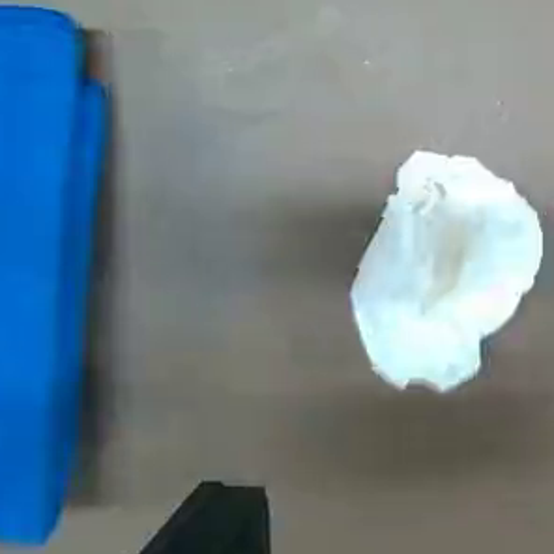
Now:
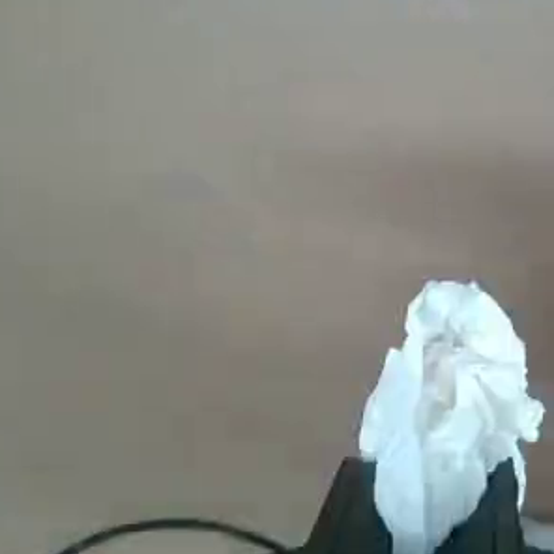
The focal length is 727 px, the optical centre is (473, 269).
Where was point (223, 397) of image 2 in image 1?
out of view
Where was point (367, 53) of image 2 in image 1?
out of view
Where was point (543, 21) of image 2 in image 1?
out of view
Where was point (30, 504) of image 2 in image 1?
out of view
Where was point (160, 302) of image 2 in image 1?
out of view
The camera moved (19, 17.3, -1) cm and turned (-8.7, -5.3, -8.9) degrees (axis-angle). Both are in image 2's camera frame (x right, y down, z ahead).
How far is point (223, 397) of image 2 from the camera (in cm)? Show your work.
In image 1: out of view, so can't triangulate
Estimated depth: about 37.4 cm
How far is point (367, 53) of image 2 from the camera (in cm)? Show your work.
In image 1: out of view, so can't triangulate
Estimated depth: about 31.9 cm
